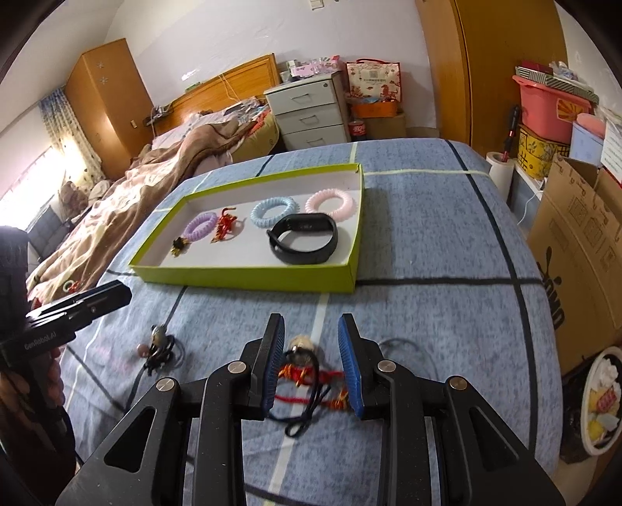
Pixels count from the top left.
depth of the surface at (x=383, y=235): 20.5 cm
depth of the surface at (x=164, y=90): 154.7 cm
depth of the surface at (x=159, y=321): 21.0 cm
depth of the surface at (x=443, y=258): 16.9 cm
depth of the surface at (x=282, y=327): 10.9 cm
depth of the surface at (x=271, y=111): 117.5 cm
